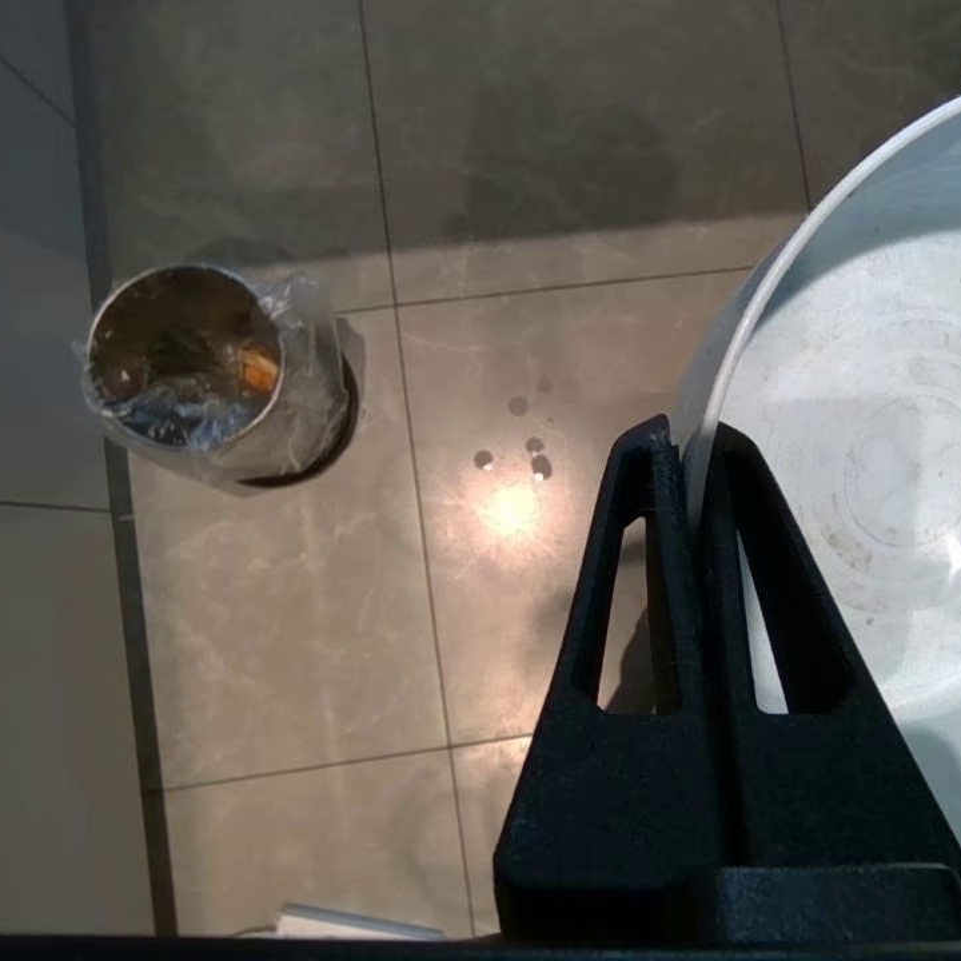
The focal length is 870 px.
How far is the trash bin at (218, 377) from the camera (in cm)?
89.1
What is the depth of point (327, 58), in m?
1.17
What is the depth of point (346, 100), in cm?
116.9
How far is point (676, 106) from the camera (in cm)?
122.0
